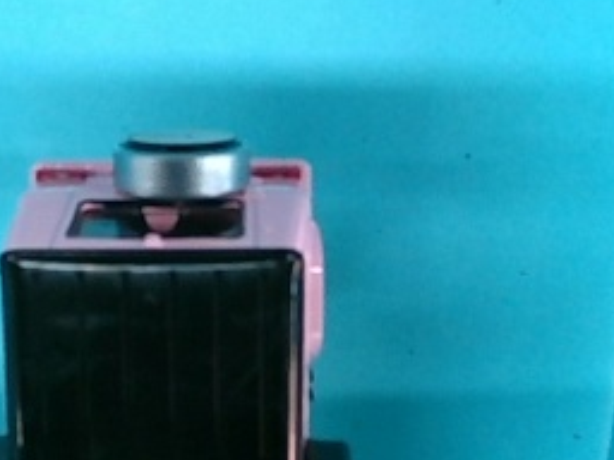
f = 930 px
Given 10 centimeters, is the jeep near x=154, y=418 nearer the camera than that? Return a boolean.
false
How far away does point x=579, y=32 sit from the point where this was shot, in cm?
22.4 centimeters
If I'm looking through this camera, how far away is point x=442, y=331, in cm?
24.3 centimeters
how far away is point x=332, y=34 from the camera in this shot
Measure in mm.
217 millimeters
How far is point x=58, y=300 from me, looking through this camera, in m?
0.128 meters
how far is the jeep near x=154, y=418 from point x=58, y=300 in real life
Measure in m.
0.022 meters
